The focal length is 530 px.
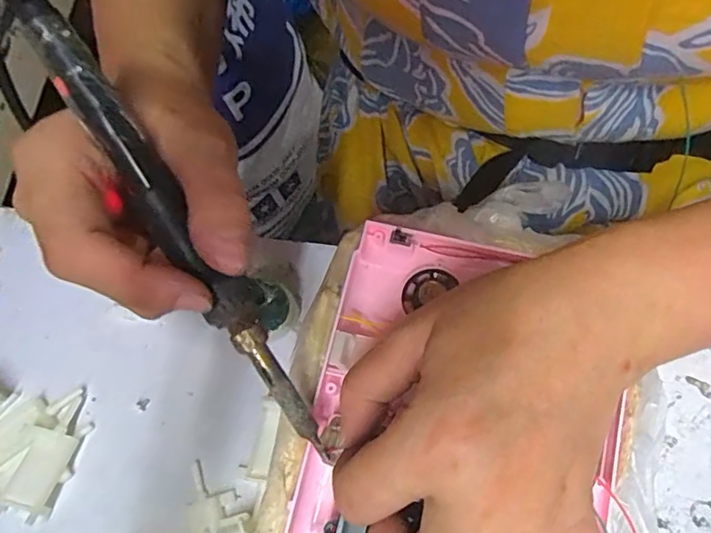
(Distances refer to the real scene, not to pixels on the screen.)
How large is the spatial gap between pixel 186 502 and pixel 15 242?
6.88 inches

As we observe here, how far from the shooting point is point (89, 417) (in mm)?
284

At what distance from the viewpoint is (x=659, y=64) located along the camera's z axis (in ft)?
0.684

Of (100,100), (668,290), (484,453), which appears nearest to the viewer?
(484,453)

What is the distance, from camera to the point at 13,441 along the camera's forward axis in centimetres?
28.2

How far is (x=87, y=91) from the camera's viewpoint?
199 mm

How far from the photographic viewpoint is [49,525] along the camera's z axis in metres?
0.268

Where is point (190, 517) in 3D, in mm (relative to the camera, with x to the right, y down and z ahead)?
(-78, 123, 259)

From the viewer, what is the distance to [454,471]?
149mm

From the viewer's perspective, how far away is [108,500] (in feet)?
0.880

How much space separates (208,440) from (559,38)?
0.242 metres

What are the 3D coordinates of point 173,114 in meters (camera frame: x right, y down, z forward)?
(-0.066, -0.055, 0.218)

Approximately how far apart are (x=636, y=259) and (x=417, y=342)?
0.083m

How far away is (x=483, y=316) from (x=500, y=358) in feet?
0.057

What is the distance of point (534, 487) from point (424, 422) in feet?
0.131

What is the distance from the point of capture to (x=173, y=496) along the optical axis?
0.265m

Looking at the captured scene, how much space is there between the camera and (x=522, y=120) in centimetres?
29.4

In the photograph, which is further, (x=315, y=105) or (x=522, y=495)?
(x=315, y=105)

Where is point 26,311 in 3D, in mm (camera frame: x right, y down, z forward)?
(-173, 26, 312)

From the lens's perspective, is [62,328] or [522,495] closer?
[522,495]

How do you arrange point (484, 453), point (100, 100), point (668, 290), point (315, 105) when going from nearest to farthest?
point (484, 453) < point (668, 290) < point (100, 100) < point (315, 105)

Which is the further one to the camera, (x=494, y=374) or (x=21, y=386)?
(x=21, y=386)

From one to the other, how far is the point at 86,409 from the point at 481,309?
217mm
